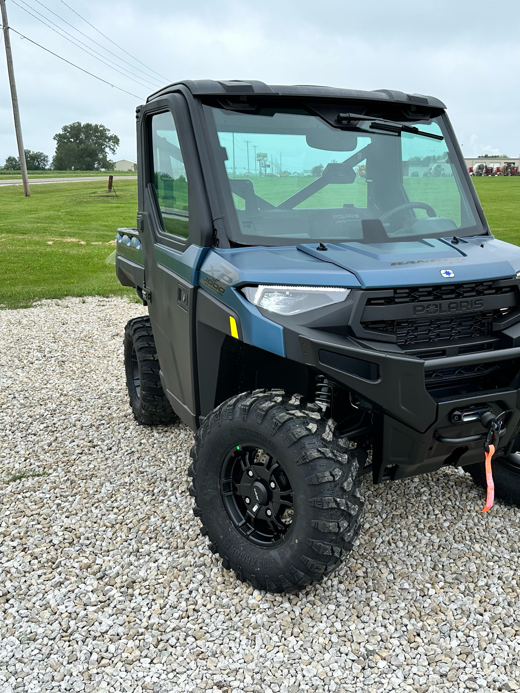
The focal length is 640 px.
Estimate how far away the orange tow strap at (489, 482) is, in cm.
304.3
